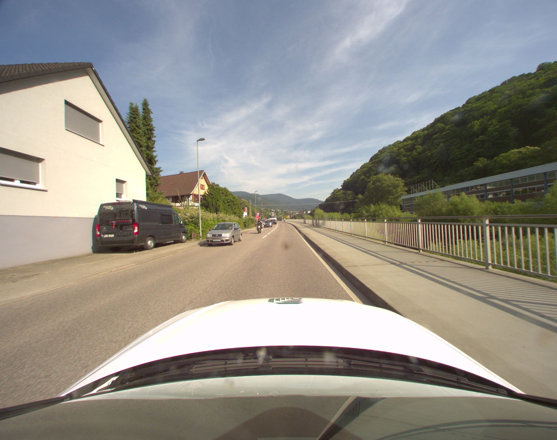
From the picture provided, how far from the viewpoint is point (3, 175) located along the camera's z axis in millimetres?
7239

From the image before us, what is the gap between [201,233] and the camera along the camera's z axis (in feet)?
56.0

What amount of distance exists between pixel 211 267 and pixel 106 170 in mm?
9438

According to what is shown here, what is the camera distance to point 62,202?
8.93 meters

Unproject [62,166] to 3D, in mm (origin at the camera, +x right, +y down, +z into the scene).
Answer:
(-9492, -2235, 9001)

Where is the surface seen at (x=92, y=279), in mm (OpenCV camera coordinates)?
(-5226, 1647, 5748)

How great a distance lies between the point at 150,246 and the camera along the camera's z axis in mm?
10886

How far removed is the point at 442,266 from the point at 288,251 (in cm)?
603

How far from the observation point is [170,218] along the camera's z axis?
1286cm

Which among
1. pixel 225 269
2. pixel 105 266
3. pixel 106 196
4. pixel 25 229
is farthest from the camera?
pixel 106 196

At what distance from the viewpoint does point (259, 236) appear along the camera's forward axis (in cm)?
1956

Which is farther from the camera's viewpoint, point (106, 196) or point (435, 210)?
point (435, 210)

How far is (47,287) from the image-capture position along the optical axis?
503cm

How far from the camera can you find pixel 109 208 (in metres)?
10.0

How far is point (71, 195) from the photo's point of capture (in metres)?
9.37

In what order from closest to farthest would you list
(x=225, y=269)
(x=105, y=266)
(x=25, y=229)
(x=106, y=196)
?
(x=225, y=269)
(x=105, y=266)
(x=25, y=229)
(x=106, y=196)

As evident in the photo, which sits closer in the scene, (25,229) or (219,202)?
(25,229)

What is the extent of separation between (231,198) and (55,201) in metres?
34.6

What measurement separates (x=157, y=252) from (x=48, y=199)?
4.50 meters

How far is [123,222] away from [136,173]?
556 cm

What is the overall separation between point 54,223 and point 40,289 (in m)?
5.48

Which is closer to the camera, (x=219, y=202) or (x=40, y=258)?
(x=40, y=258)

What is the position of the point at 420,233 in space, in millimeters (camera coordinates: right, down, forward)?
(4717, 492, 7096)
